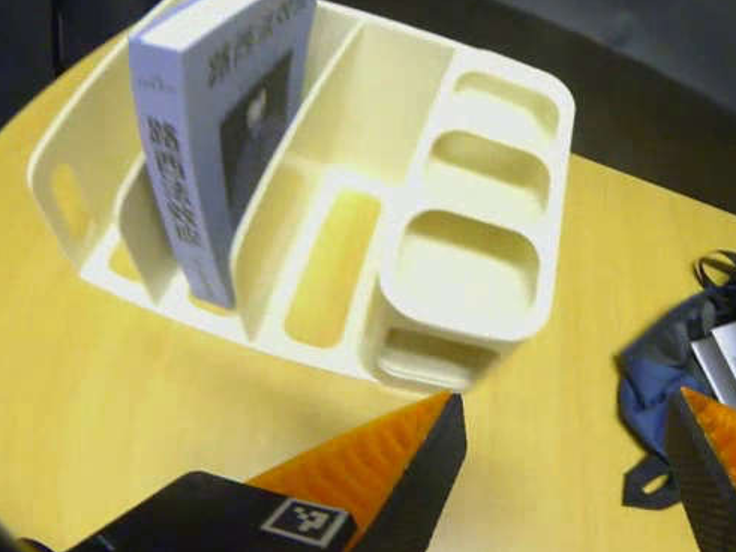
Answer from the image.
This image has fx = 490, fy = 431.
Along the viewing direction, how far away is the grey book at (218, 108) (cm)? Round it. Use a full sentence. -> Measured from the camera, the grey book at (218, 108) is 23 cm away.
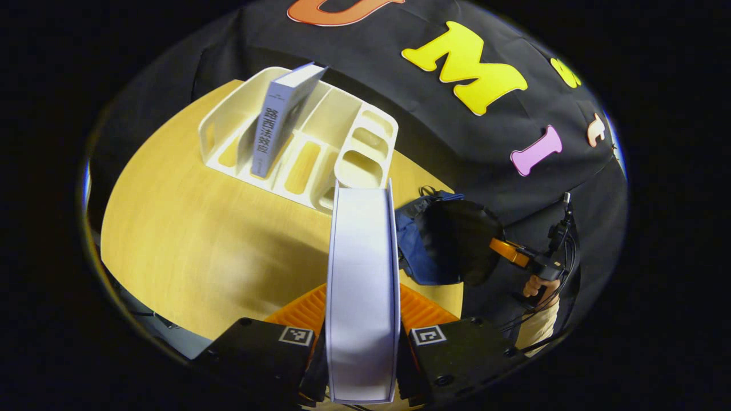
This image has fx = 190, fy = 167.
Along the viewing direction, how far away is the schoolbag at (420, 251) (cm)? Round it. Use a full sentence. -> Measured from the camera, the schoolbag at (420, 251) is 47 cm away.
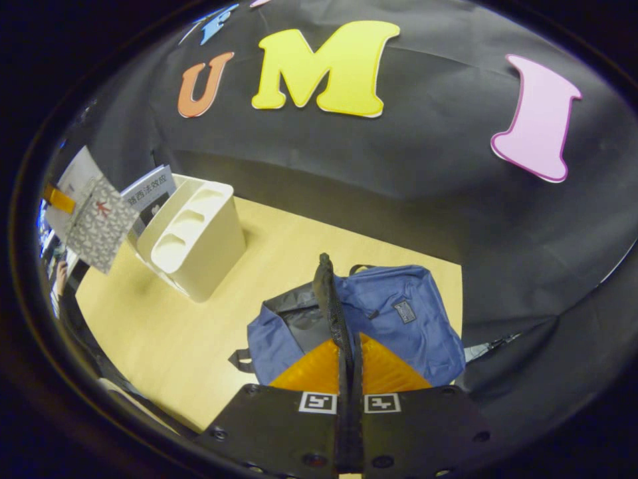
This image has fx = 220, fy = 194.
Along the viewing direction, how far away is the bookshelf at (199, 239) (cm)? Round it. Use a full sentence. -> Measured from the camera, the bookshelf at (199, 239) is 38 cm away.
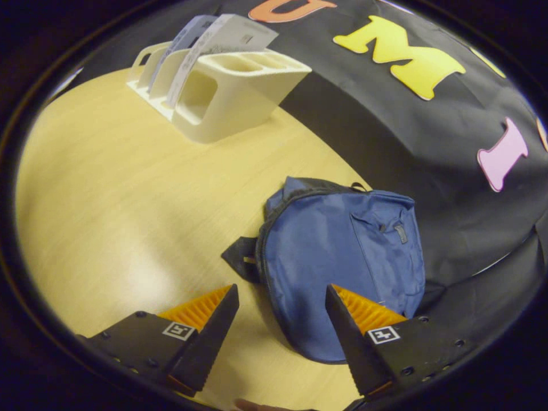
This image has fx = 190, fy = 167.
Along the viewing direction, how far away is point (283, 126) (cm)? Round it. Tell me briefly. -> Measured from the camera, point (283, 126) is 50 cm away.
